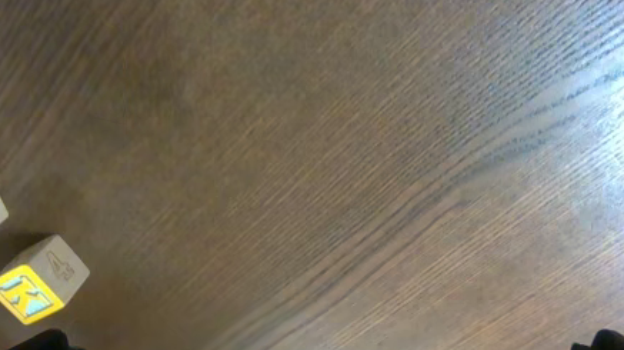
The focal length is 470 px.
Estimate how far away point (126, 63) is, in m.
0.215
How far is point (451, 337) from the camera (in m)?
0.275
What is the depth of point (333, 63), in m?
0.210
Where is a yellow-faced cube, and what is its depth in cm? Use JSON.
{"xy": [34, 289], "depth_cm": 23.6}
